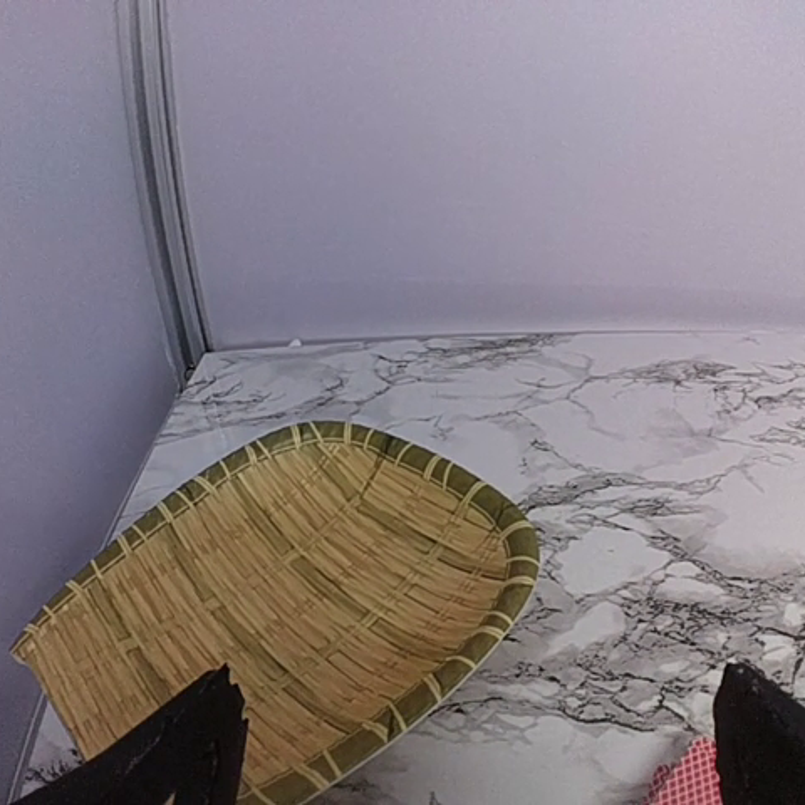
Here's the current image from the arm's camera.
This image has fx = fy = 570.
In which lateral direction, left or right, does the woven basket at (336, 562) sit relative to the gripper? Left.
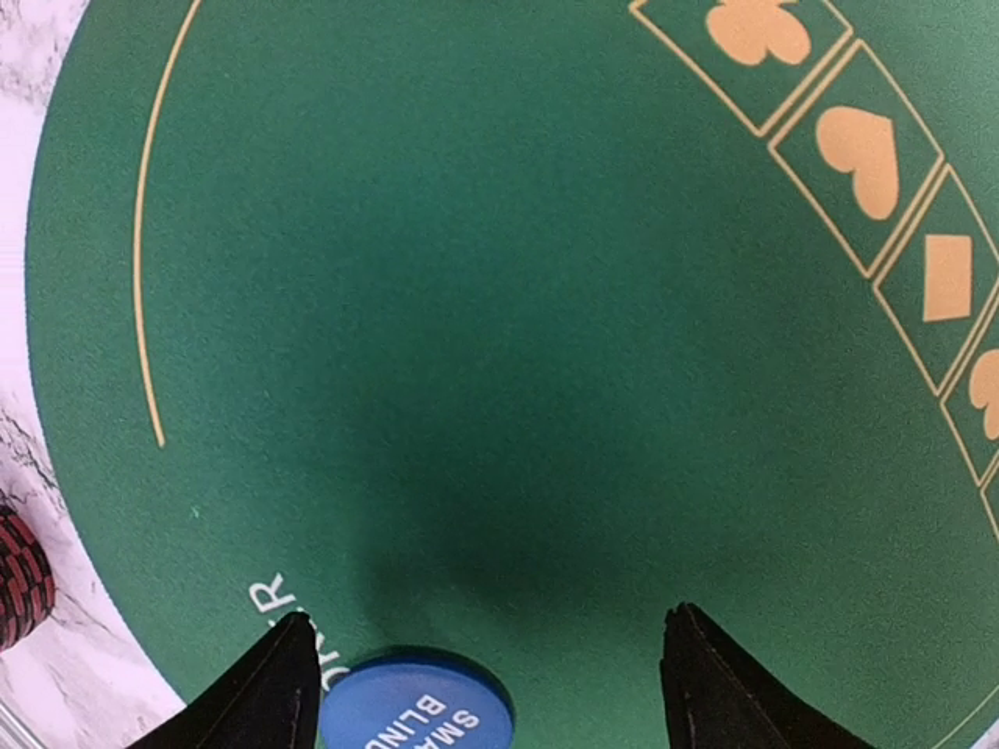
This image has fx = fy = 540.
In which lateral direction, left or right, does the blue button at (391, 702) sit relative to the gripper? Left.
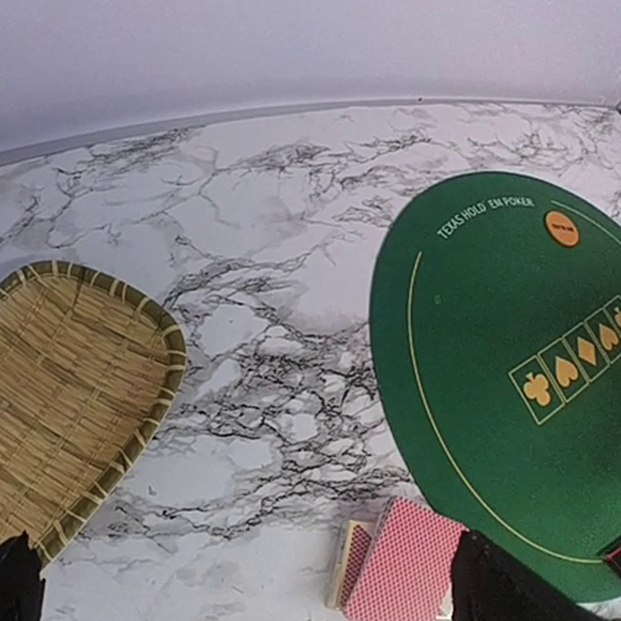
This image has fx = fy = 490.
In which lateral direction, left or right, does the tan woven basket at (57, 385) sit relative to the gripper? Left.
